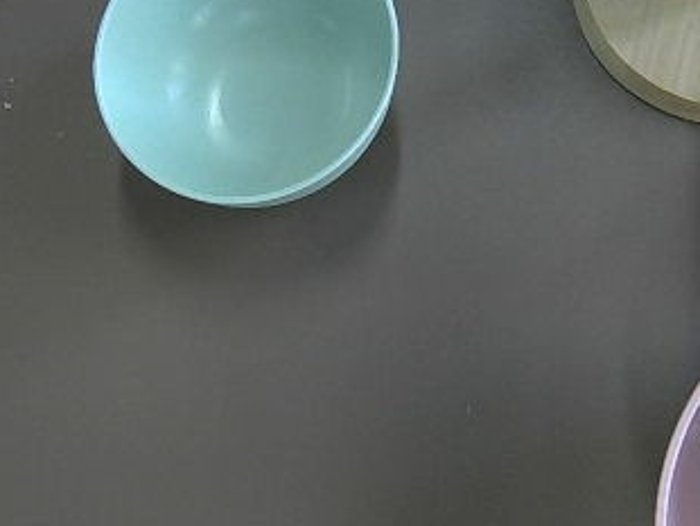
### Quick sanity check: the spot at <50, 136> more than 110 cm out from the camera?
No.

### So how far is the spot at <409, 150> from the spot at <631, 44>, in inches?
4.4 in.

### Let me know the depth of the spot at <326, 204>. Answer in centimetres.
49.5 cm.

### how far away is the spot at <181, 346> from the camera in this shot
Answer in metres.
0.493 m.

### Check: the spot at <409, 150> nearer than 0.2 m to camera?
No.

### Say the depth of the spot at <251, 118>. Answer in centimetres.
50.2 cm.

